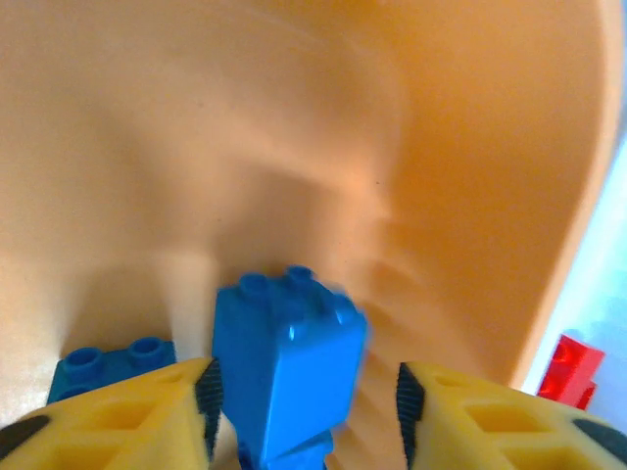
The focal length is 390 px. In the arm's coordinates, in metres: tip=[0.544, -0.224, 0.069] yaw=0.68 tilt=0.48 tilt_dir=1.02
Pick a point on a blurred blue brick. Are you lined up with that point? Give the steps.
Blurred blue brick: pixel (284, 377)
Going straight down, the gripper lands at: (300, 366)
Offset right in the picture: about -0.005 m
Offset up in the picture: about -0.002 m
Picture right, in the arm's axes = (cos(yaw), sin(yaw)) = (cos(0.68), sin(0.68)) = (0.778, 0.629)
Picture up, in the arm's axes = (-sin(yaw), cos(yaw)) = (-0.629, 0.778)
Move = offset right * picture right + offset up * picture up = -0.005 * (0.778, 0.629) + (-0.002) * (-0.629, 0.778) = (-0.003, -0.005) m
Goal = tip + move = (0.544, -0.224) + (-0.003, -0.005) = (0.541, -0.229) m
Distance to move = sqrt((-0.003)^2 + (-0.005)^2) = 0.006 m
Lined up (within 0.02 m)? 0.006 < 0.02, so yes
